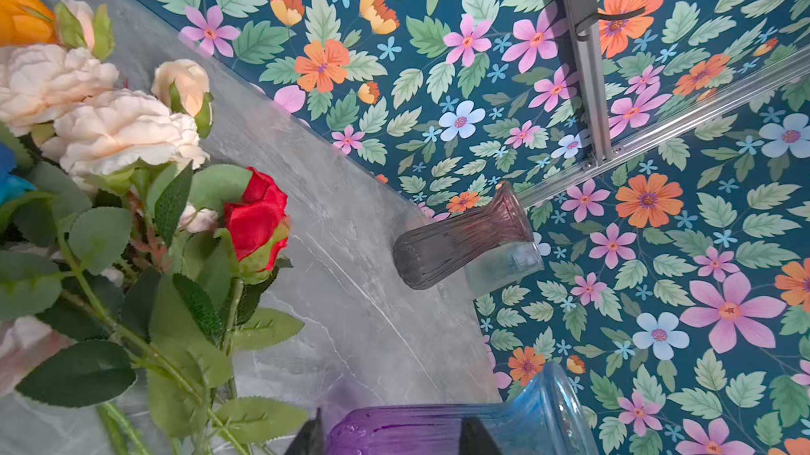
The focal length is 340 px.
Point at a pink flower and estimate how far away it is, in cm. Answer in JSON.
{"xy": [730, 311], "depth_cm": 62.8}
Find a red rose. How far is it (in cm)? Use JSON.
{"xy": [259, 221], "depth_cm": 27.0}
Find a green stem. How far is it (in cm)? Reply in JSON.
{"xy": [118, 443], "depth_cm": 20.2}
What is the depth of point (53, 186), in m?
0.171
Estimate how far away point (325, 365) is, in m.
0.363
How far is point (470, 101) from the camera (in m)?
0.589
